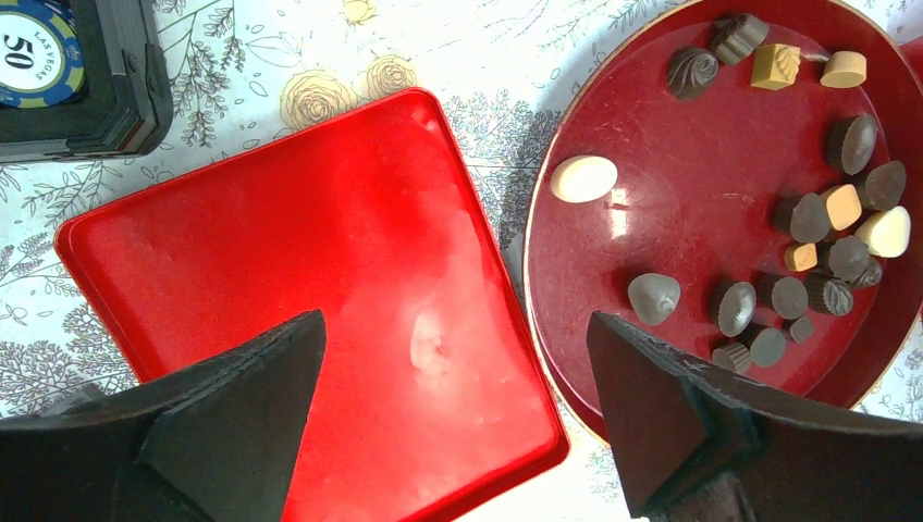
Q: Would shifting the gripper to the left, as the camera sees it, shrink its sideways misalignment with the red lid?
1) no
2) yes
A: 2) yes
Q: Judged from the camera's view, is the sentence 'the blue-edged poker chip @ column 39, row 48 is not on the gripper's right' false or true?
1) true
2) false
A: 1) true
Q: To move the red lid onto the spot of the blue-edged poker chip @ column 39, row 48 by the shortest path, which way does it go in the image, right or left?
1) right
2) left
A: 2) left
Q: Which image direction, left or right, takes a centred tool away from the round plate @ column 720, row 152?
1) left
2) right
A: 1) left
